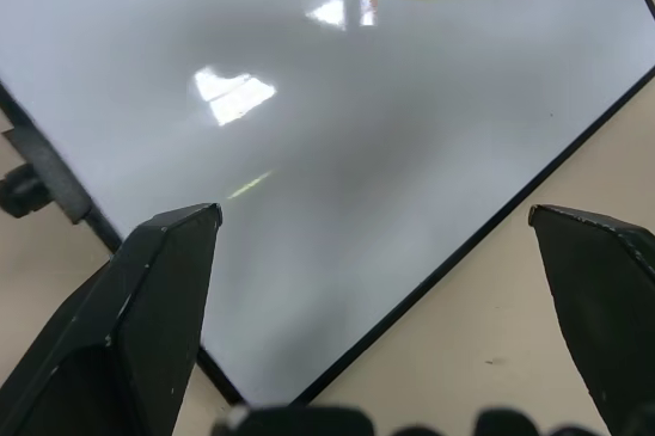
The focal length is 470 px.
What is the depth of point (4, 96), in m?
0.128
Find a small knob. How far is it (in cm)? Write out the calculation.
Location: (17, 189)
Edge pixels: (6, 173), (32, 212)
Size in the image = √((32 − 6)² + (212 − 173)²) = 47 px
Physical size ≈ 1.3 cm
Depth = focal length × physical size / size in the image = 470 × 1.3 / 47 = 13.0 cm
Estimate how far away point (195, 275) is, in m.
0.087
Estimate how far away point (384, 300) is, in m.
0.176
